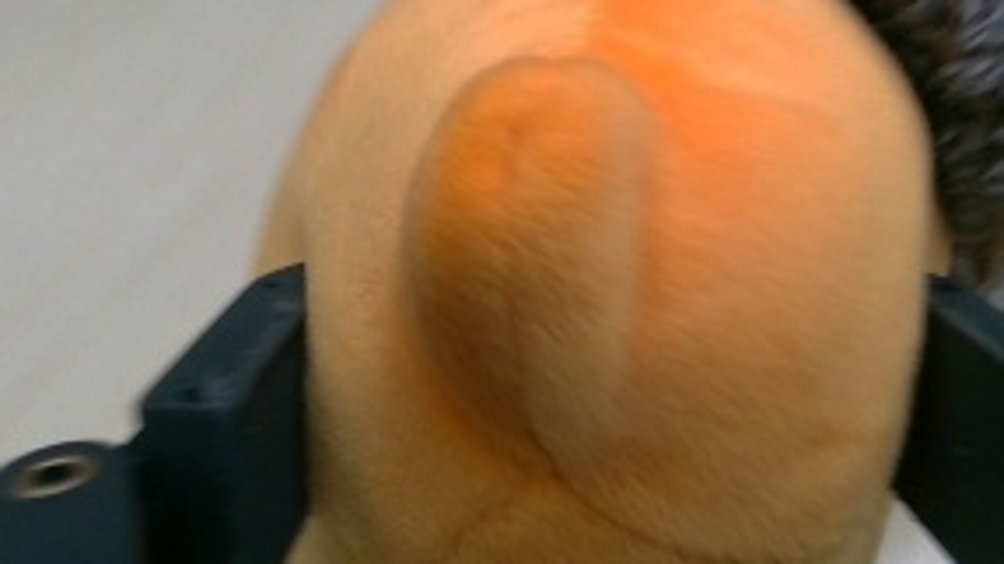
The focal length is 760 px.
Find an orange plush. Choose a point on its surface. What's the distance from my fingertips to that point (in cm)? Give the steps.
Where the fingertips would meet: at (597, 299), depth ~ 11.2 cm
Orange plush: at (603, 218), depth ~ 6.5 cm
Forward = object depth - fingertip depth = 6.5 - 11.2 = -4.7 cm
Right of the fingertips ~ -0.4 cm
Down from the fingertips ~ -1.0 cm
Distance = sqrt(forward**2 + right**2 + down**2) = sqrt((-4.7)**2 + (-0.4)**2 + (-1.0)**2) = 4.8 cm
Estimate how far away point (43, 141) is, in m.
0.294
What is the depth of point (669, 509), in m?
0.069
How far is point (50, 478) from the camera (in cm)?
6.4
